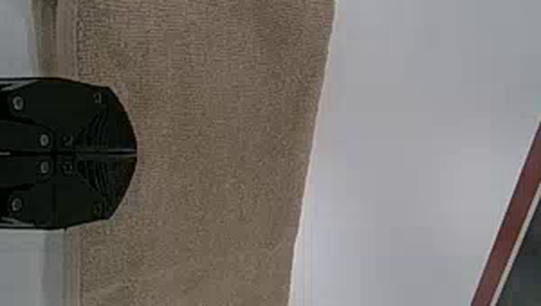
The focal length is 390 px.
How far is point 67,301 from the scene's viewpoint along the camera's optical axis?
22.9cm

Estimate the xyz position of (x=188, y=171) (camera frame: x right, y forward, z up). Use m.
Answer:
(-0.050, 0.238, -0.012)

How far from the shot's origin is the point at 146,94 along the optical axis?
207mm

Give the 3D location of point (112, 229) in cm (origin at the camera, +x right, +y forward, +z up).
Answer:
(-9.1, 22.4, -4.4)

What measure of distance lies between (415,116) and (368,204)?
91 mm

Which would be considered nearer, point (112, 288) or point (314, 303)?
point (112, 288)

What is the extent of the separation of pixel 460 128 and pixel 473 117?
0.020 meters

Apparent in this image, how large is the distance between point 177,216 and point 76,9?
0.426 ft

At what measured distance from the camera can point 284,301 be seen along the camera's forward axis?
330mm

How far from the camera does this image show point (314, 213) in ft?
1.079

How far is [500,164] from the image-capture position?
18.65 inches

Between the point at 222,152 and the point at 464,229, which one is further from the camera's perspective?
the point at 464,229

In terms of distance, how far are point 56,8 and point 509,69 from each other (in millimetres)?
419

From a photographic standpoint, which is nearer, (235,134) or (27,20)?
(27,20)

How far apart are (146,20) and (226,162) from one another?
3.85 inches

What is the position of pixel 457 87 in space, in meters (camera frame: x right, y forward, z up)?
(0.177, 0.371, 0.062)

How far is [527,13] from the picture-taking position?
1.280 ft

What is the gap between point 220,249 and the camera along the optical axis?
274mm

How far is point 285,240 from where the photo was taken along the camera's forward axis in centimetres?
30.5

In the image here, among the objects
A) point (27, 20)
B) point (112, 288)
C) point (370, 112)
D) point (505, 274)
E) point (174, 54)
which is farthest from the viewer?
point (505, 274)

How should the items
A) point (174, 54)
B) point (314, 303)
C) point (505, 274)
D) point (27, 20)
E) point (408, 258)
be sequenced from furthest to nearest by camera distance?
point (505, 274) > point (408, 258) > point (314, 303) > point (174, 54) > point (27, 20)

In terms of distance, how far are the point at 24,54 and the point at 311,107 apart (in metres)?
0.170

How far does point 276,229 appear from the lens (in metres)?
0.295
